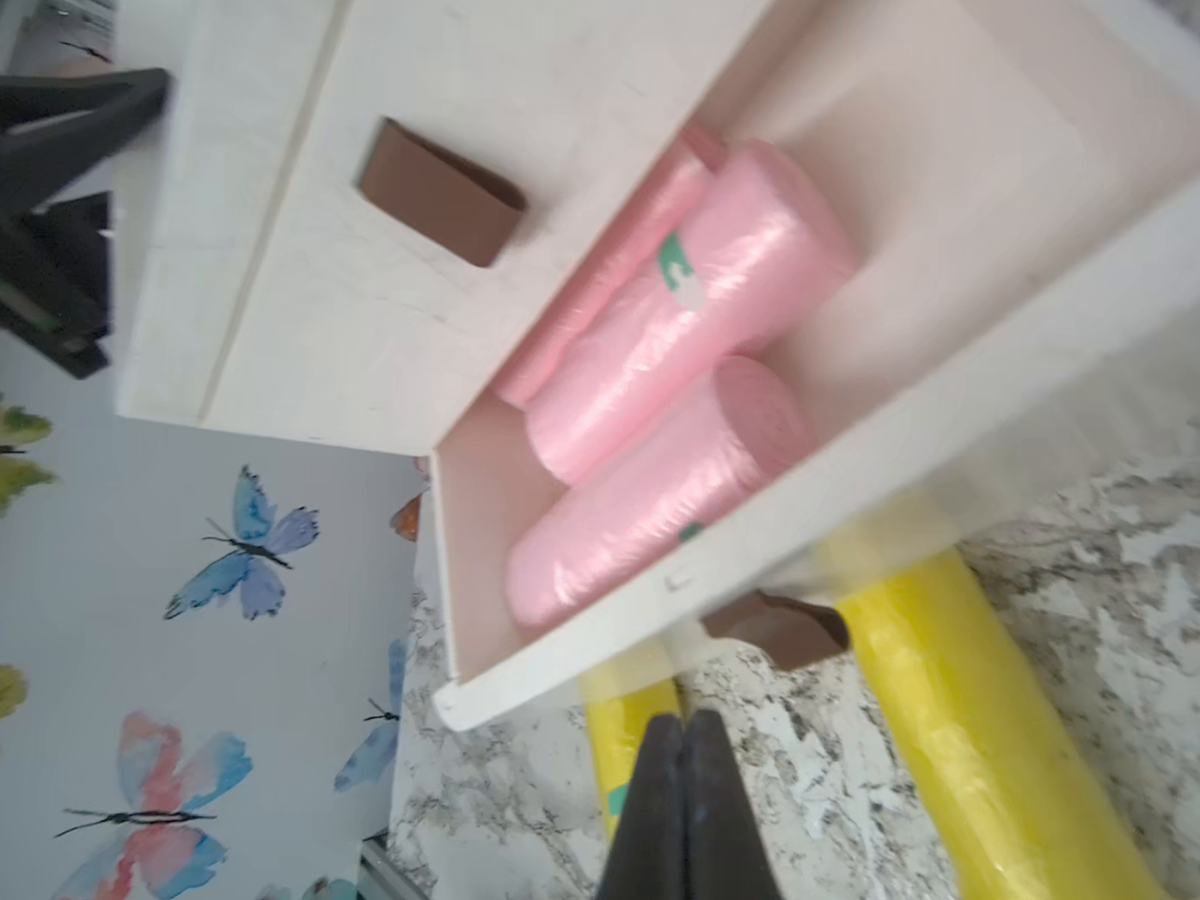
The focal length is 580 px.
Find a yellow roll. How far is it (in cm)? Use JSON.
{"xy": [1050, 866], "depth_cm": 16.3}
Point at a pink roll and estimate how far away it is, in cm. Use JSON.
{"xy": [729, 437], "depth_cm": 16.2}
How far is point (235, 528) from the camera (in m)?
0.574
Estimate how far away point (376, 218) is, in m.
0.153
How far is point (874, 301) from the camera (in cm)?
18.0
